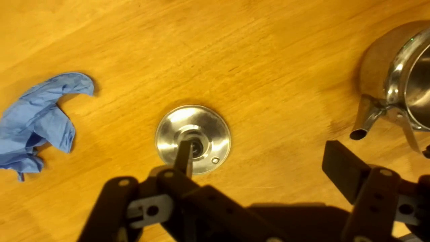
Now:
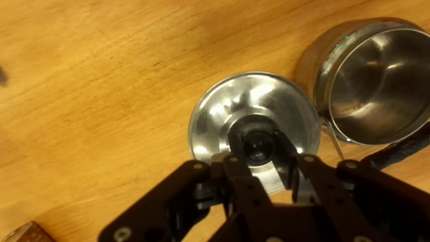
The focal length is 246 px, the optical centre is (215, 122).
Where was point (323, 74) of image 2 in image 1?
[395, 69]
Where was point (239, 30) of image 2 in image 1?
[306, 35]
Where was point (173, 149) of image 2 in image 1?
[243, 146]
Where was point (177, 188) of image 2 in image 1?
on the gripper
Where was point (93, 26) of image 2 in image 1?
[178, 39]
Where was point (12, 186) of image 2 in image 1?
[96, 187]
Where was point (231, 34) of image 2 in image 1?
[299, 39]
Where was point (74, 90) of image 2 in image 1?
[157, 96]
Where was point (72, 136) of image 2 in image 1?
[153, 138]
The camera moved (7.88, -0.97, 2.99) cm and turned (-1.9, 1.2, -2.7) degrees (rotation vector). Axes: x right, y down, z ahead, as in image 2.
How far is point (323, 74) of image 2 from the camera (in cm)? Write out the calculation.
Same point in image 1: (395, 69)
Lens distortion: small
Without the rotation = (395, 69) rotated by (1.9, -1.2, 2.7) degrees = (391, 70)
Parallax in x = 391 − 323 = 68 px
Pixels from centre = 391 − 215 = 176 px
Depth = (focal length × move right − pixels from centre × move ahead) / parallax = (246 × 7.88 − 176 × 2.99) / 68 = (1938.48 − 526.24) / 68 = 1412.24 / 68 = 20.8 cm
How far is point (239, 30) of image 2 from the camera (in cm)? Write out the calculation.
Same point in image 1: (306, 35)
Lens distortion: small
Without the rotation = (306, 35) rotated by (1.9, -1.2, 2.7) degrees = (305, 31)
Parallax in x = 305 − 239 = 66 px
Pixels from centre = 305 − 215 = 90 px
Depth = (focal length × move right − pixels from centre × move ahead) / parallax = (246 × 7.88 − 90 × 2.99) / 66 = (1938.48 − 269.1) / 66 = 1669.38 / 66 = 25.3 cm
